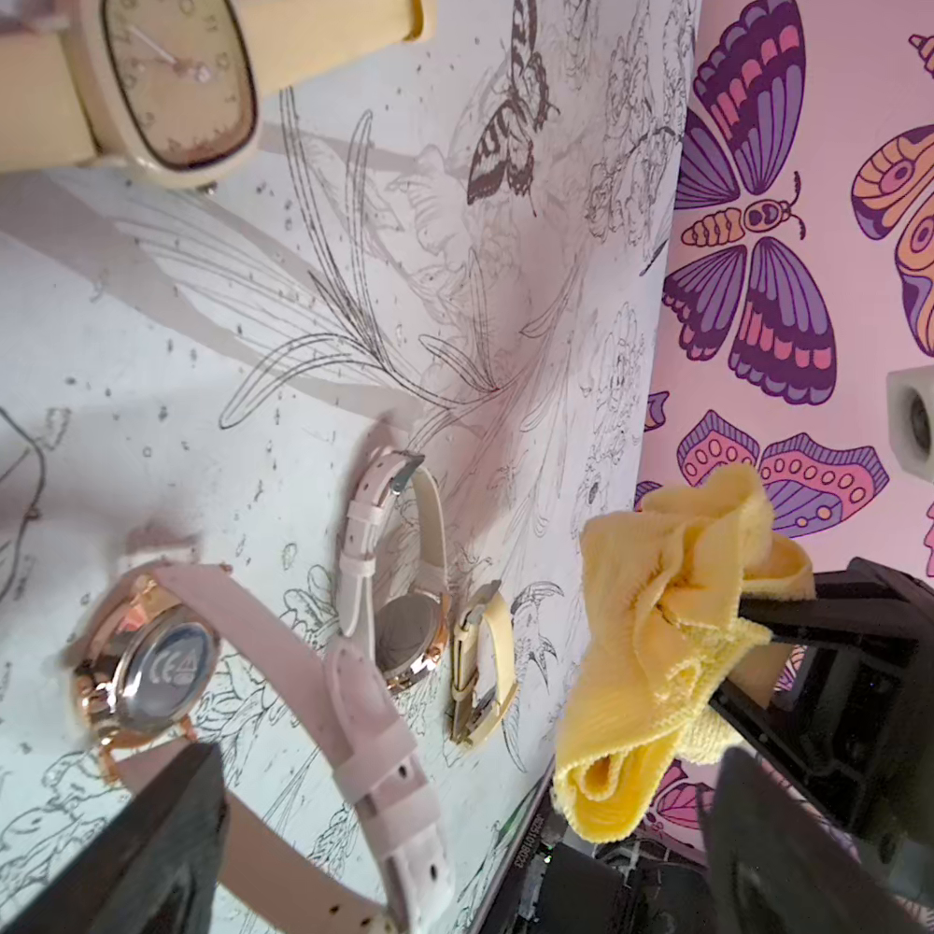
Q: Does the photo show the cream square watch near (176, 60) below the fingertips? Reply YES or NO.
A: NO
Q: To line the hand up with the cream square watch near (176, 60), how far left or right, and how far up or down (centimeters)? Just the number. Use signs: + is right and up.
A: [-5, +9]
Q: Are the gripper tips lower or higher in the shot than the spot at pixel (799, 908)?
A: higher
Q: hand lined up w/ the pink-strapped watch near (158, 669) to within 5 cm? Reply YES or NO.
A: NO
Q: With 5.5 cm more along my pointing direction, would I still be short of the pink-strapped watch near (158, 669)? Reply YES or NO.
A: NO
